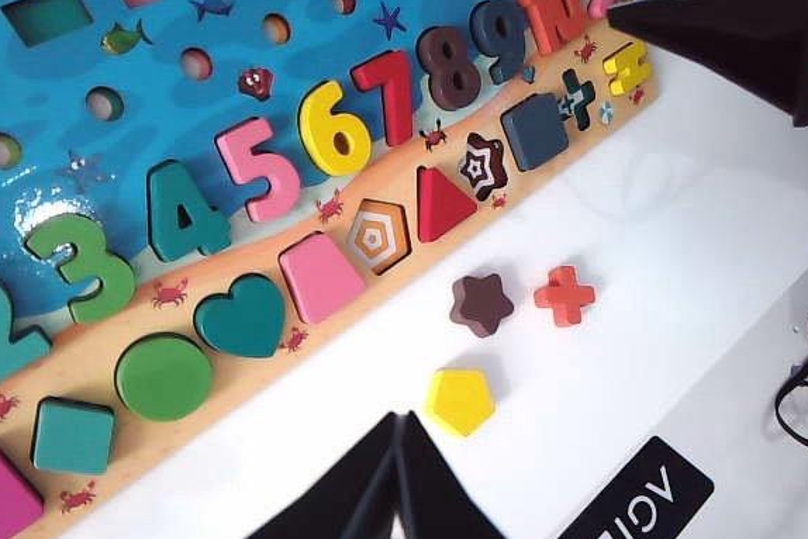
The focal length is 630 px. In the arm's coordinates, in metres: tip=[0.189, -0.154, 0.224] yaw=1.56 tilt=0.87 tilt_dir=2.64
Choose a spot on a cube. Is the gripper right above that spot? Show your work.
Cube: pixel (542, 132)
Where the gripper would land: (256, 476)
Offset right in the picture ≈ 0.137 m
Offset up in the picture ≈ 0.185 m
Picture right, in the arm's axes = (cos(yaw), sin(yaw)) = (cos(1.56), sin(1.56)) = (0.011, 1.000)
Picture up, in the arm's axes = (-sin(yaw), cos(yaw)) = (-1.000, 0.011)
Move = offset right · picture right + offset up · picture up = 0.137 · (0.011, 1.000) + 0.185 · (-1.000, 0.011) = (-0.183, 0.139) m
New position = tip + move = (0.189, -0.154) + (-0.183, 0.139) = (0.006, -0.015) m
Distance to move = √((-0.183)² + 0.139²) = 0.230 m
Lined up (within 0.02 m)? 0.230 ≥ 0.02, so no
